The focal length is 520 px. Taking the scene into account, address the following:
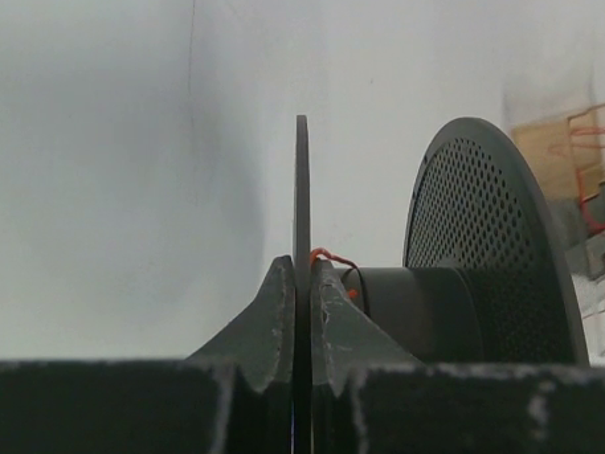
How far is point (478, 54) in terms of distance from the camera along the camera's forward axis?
1.615 ft

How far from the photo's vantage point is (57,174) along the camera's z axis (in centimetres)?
31.4

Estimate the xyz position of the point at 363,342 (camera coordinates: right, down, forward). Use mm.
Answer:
(10, 20, 89)

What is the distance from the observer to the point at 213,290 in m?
0.369

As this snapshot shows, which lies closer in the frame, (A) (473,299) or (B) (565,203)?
(A) (473,299)

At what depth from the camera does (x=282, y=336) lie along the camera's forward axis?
9.2 centimetres

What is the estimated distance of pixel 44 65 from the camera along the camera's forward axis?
0.307 m

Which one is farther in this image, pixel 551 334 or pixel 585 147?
pixel 585 147

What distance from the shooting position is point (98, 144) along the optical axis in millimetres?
325

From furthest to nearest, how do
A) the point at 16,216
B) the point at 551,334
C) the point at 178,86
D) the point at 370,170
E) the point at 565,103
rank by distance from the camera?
the point at 565,103, the point at 370,170, the point at 178,86, the point at 16,216, the point at 551,334

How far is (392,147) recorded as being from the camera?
44.5 cm

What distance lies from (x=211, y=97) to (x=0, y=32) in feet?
0.426

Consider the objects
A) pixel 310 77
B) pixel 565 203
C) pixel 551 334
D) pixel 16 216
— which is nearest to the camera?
pixel 551 334

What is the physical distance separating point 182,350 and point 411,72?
299 millimetres

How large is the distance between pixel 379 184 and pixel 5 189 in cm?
27.5

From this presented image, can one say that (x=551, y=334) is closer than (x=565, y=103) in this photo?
Yes

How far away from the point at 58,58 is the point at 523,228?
0.287m

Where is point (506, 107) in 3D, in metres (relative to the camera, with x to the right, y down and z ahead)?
(0.207, -0.121, 0.516)

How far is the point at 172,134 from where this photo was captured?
1.142 feet

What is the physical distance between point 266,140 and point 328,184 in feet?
0.210

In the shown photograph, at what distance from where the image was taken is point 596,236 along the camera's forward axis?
1.801 feet

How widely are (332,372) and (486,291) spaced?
0.333 feet

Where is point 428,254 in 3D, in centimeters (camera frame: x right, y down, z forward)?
(5.1, 1.1, 21.1)
